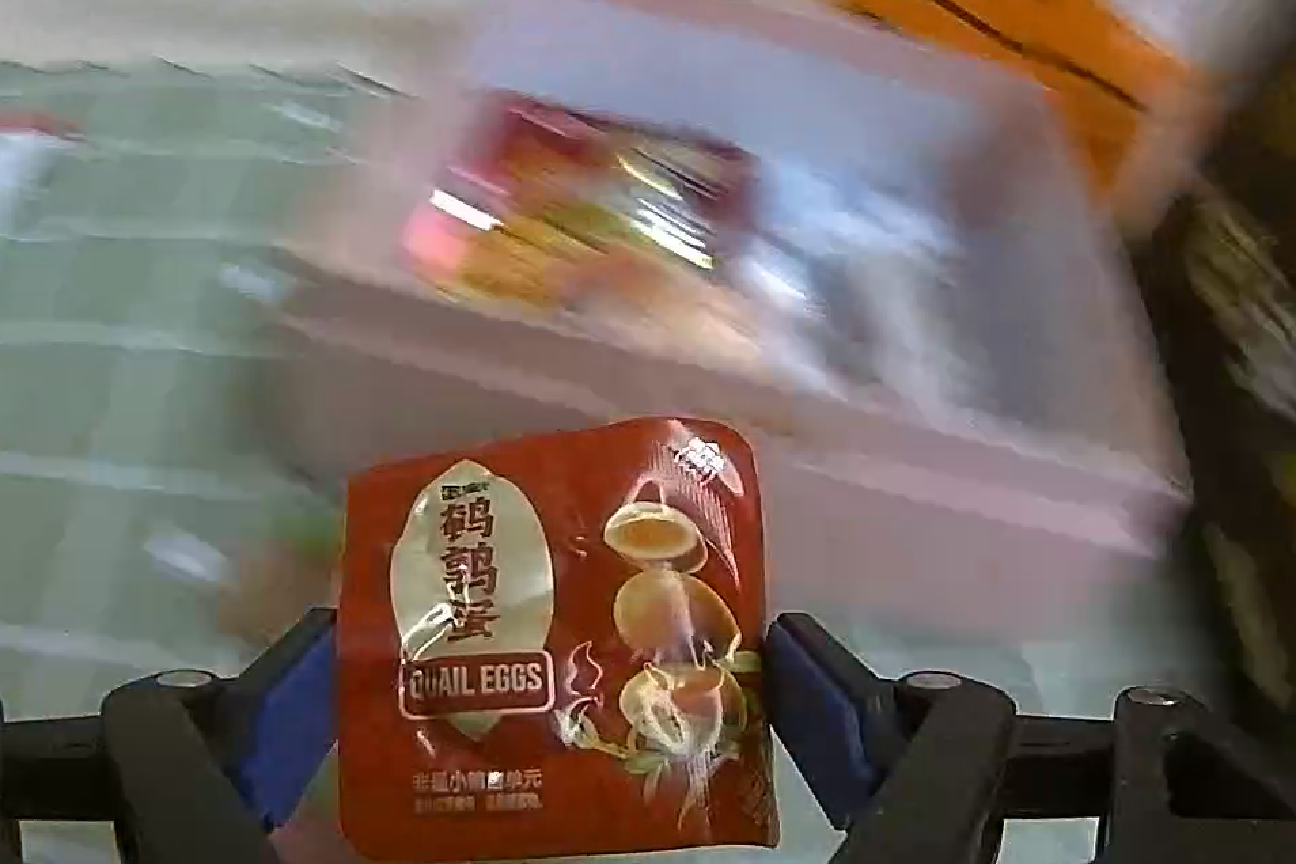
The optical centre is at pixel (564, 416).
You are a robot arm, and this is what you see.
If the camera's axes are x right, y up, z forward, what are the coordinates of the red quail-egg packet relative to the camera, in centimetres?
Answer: (0.0, -3.3, 12.6)
